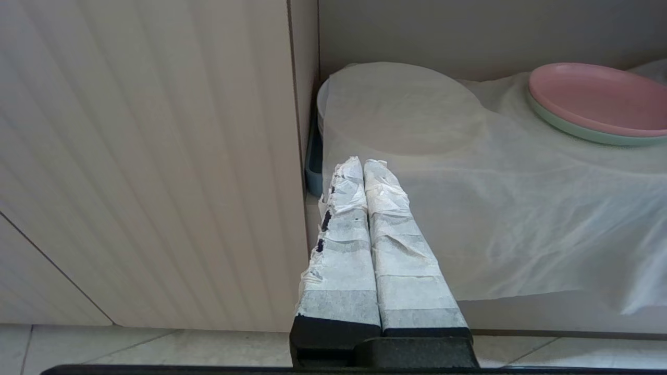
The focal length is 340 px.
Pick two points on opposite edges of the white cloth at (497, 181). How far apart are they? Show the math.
Actual size: about 37.7 cm
Edge pixels: (488, 298), (506, 78)
Size in the image = sqrt((506 - 488)^2 + (298 - 78)^2) = 221 px
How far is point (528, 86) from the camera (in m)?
0.505
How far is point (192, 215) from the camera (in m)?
0.440
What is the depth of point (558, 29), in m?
0.609
